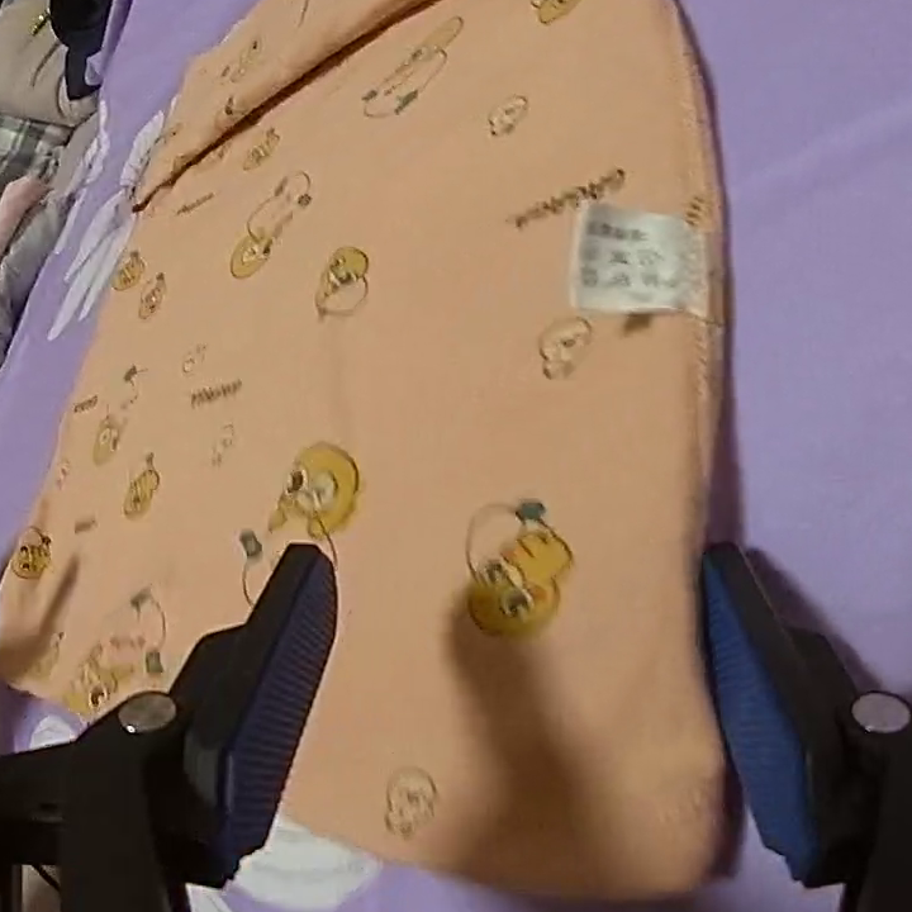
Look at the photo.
Considering the location of the white label near (631, 261), what displacement along the camera's left/right, up/down and forward/back would the garment near (350, 346) need to reach it?
[A] 0.065 m to the left, then 0.013 m up, then 0.067 m back [B] 0.065 m to the right, then 0.013 m up, then 0.067 m back
Answer: [B] 0.065 m to the right, then 0.013 m up, then 0.067 m back
Please say whether the white label is narrow enough for gripper fingers that open to 0.012 m.
[A] No [B] Yes
Answer: [A] No
